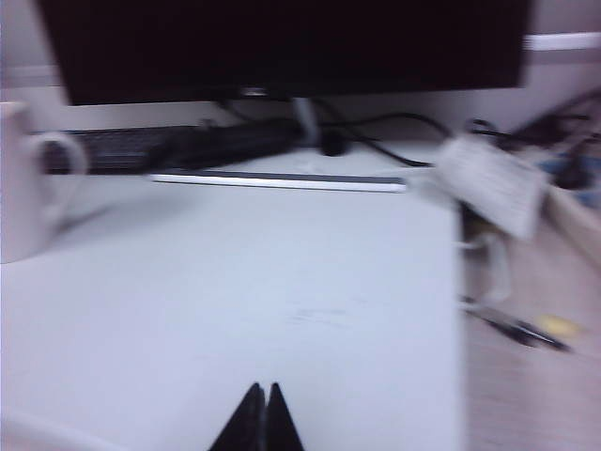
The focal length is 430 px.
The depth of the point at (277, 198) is 17.2 inches.
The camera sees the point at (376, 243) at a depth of 13.5 inches.
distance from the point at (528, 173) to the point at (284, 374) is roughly 14.0 inches
